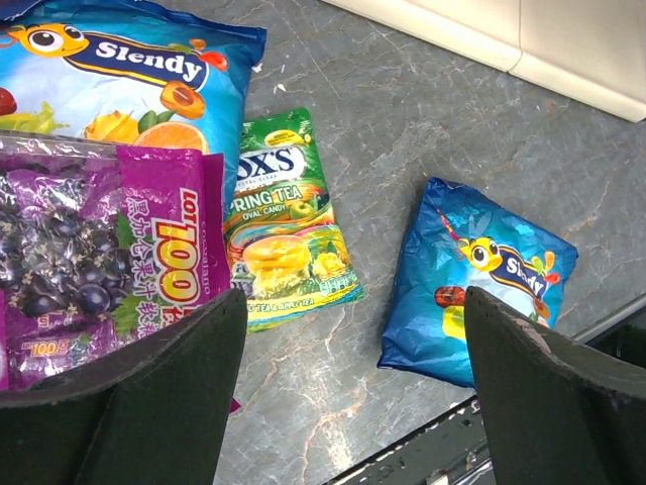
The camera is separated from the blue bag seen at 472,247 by 0.406 m.
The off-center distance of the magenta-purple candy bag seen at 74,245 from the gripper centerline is 0.132 m left.
